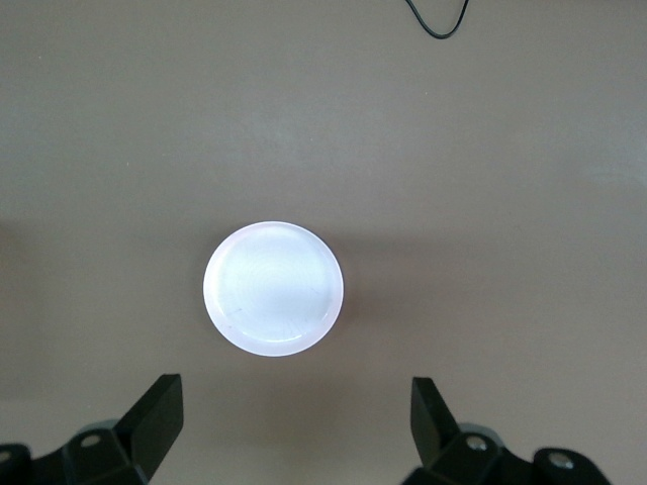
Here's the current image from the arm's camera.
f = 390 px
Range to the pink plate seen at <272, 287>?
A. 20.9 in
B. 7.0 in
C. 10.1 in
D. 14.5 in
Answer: A
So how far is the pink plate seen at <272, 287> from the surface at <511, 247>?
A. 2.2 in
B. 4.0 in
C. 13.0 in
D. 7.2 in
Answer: C
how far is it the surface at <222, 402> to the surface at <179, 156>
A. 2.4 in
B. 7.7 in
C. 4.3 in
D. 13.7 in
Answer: D
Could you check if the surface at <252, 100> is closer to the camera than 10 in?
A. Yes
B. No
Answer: B
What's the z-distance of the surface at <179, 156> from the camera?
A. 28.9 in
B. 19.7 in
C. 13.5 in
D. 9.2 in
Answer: B
